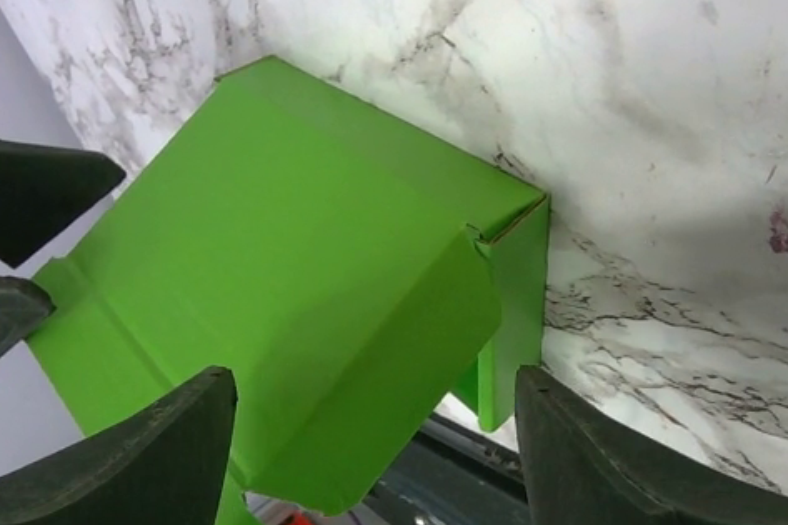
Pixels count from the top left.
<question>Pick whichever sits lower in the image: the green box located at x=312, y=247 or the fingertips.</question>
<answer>The fingertips.</answer>
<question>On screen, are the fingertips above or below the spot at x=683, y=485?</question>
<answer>Above.</answer>
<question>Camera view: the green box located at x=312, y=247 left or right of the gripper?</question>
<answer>Left.</answer>
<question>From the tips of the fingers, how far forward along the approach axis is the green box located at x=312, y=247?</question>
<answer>1.6 inches.</answer>
